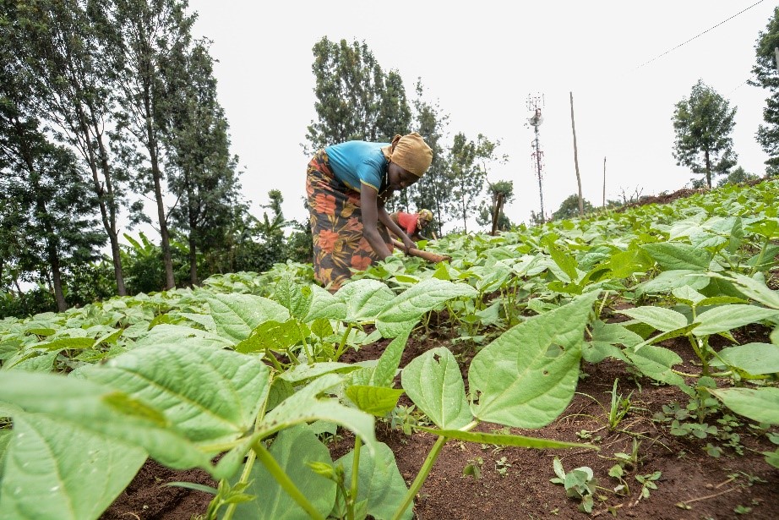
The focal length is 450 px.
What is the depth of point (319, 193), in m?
2.678
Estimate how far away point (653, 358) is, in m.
1.313
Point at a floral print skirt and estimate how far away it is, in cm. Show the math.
Position in the image: (336, 226)
Edge pixels: (319, 151), (348, 278)
Span in pixels = √((348 - 319)² + (278 - 151)²) = 130 px
True span ≈ 76.7 cm
Depth = focal length · true span / span in pixels = 450 · 76.7 / 130 = 265.5 cm
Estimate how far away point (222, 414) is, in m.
1.122
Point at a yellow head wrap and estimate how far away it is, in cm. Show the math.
Position in the image: (410, 153)
Edge pixels: (384, 146), (430, 162)
Span in pixels = √((430 - 384)² + (162 - 146)²) = 49 px
True span ≈ 27.5 cm
Depth = focal length · true span / span in pixels = 450 · 27.5 / 49 = 252.6 cm
